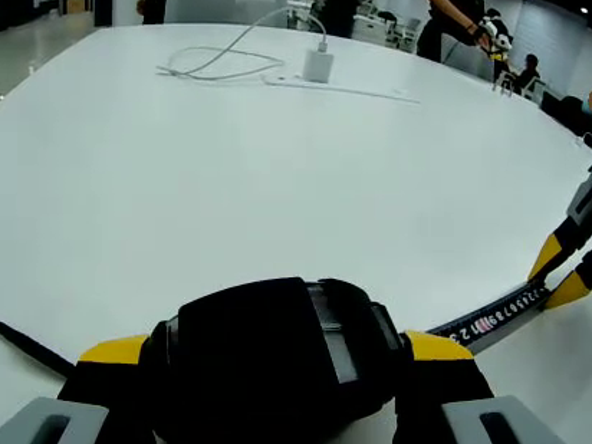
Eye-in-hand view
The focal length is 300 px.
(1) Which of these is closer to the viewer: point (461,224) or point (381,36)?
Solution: Point (461,224)
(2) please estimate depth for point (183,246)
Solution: Approximately 18.5 centimeters
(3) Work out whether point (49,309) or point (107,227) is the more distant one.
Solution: Point (107,227)
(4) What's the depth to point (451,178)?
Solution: Approximately 32.1 centimeters
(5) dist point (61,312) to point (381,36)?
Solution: Approximately 365.7 centimeters
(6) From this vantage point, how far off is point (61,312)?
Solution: Approximately 12.9 centimeters
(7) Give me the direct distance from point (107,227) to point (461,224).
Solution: Approximately 29.7 centimeters
